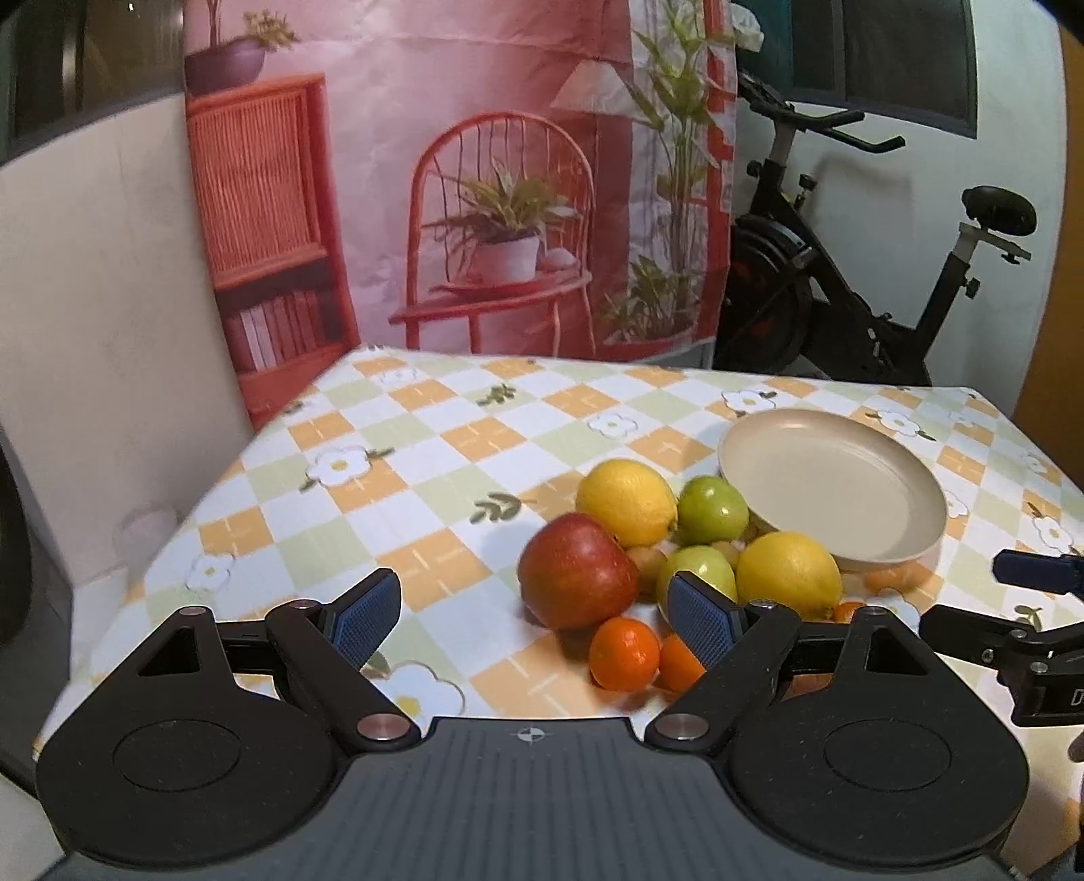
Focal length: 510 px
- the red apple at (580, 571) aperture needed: 2.2 inches
